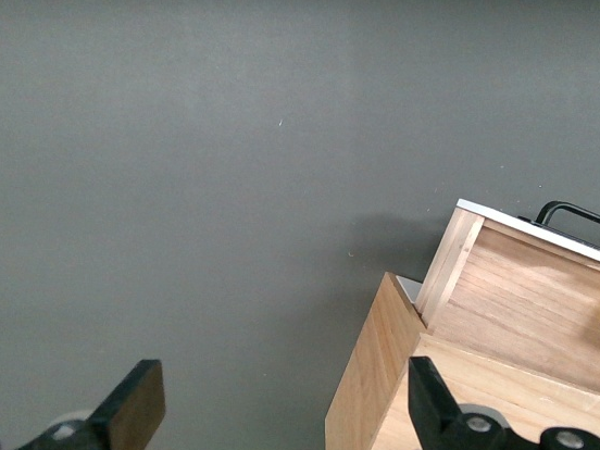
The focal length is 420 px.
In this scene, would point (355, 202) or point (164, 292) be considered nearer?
point (355, 202)

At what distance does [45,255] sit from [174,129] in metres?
0.267

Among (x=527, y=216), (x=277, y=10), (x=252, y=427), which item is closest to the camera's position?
(x=277, y=10)

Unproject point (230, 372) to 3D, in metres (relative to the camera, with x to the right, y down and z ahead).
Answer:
(-0.105, 0.225, 0.644)

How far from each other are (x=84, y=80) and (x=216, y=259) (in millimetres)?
295

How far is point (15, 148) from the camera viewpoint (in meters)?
0.586

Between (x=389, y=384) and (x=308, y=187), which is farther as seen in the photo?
(x=308, y=187)

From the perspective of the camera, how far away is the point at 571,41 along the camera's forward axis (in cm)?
52.9

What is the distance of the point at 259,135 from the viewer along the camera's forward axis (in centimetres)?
56.9

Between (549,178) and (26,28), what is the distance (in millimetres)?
722

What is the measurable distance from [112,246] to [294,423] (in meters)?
0.385

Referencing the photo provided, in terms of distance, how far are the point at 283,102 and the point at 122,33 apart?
225 millimetres

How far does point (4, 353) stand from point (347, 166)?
23.17 inches

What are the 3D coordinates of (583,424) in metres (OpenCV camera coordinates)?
(0.281, 0.198, 0.404)

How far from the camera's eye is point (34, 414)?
0.672 meters

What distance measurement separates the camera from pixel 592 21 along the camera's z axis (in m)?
0.523

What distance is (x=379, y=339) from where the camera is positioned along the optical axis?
0.521m

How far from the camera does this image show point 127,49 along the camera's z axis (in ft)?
1.814

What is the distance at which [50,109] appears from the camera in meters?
0.573

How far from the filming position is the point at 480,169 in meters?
0.567

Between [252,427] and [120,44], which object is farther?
[252,427]

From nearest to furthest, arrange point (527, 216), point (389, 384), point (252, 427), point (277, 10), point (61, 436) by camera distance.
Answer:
1. point (61, 436)
2. point (389, 384)
3. point (277, 10)
4. point (527, 216)
5. point (252, 427)

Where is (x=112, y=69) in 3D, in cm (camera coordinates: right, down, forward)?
(-24.6, -20.5, 55.9)
